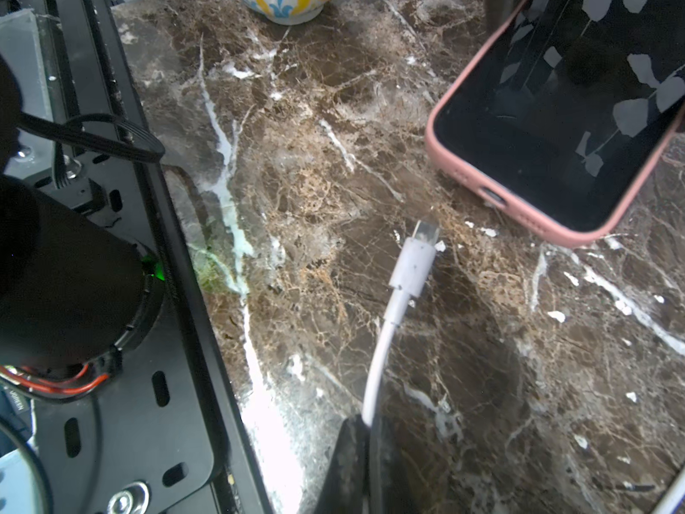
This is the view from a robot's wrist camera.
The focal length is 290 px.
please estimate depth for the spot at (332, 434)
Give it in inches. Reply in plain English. 5.2 inches or so.
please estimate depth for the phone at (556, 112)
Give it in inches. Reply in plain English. 4.0 inches or so.
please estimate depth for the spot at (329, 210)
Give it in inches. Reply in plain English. 6.9 inches or so.
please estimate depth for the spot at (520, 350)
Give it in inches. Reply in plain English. 5.4 inches or so.
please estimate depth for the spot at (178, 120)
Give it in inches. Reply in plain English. 8.3 inches or so.
